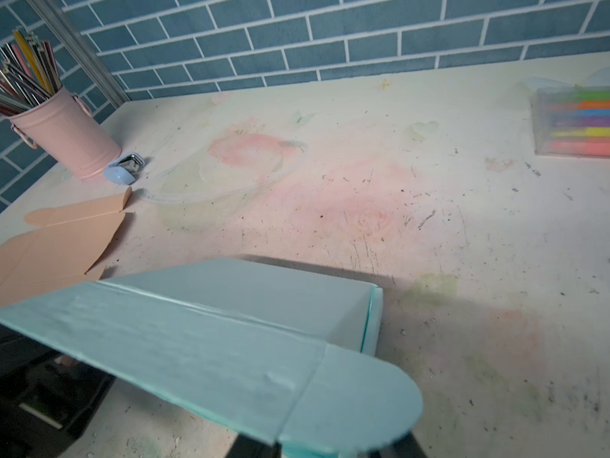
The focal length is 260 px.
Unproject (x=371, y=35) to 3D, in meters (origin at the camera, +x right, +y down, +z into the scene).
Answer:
(0.116, -0.311, 0.452)

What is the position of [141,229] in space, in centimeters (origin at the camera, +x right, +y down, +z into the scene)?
(-22.4, 0.3, 37.1)

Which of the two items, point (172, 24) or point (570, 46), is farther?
point (172, 24)

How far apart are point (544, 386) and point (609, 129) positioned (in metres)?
0.255

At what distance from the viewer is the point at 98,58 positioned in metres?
0.679

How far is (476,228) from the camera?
0.238m

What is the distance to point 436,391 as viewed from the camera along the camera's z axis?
173 mm

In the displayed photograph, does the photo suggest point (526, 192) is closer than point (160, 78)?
Yes

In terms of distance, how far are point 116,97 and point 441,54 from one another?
0.787 m

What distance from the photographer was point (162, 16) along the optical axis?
0.550 meters

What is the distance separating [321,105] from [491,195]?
0.297 meters

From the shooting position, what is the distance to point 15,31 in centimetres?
40.7

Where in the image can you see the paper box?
(248, 302)

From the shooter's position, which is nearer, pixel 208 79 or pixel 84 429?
pixel 84 429

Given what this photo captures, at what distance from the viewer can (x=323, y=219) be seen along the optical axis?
29.5cm

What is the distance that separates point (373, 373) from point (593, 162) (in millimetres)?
328

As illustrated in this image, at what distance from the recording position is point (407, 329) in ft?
0.666

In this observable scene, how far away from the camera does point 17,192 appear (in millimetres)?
581
